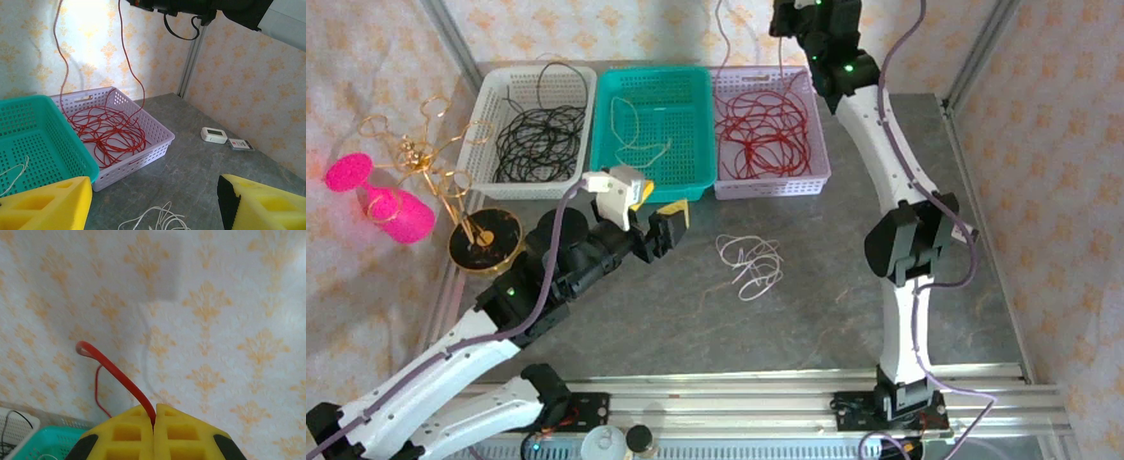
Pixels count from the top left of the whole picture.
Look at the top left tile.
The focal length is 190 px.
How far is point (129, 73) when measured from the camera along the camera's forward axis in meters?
0.739

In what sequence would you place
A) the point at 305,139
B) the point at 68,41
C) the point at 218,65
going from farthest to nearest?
the point at 218,65 > the point at 305,139 > the point at 68,41

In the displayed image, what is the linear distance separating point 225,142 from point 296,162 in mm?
245

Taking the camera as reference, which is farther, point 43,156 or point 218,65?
point 218,65

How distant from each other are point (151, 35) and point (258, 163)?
1.948ft

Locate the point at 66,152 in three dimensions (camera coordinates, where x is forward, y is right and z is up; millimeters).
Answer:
(456, -204, -91)

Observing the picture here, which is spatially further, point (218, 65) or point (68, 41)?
point (218, 65)

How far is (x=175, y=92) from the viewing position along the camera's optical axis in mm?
982

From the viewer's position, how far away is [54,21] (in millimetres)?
497

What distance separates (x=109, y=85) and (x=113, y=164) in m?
0.321

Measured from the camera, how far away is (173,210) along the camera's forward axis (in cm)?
44.1

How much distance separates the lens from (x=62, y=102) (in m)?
0.609

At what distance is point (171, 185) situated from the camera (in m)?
0.496

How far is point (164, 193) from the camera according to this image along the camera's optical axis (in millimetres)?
472

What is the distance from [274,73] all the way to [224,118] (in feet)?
0.899

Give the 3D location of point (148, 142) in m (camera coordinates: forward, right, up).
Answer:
(0.611, -0.009, -0.086)

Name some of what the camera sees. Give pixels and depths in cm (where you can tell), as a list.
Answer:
- red coil (107, 136): 59.6 cm
- hanging red strand (126, 57)
- white cables (159, 222)

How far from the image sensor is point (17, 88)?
0.529 metres
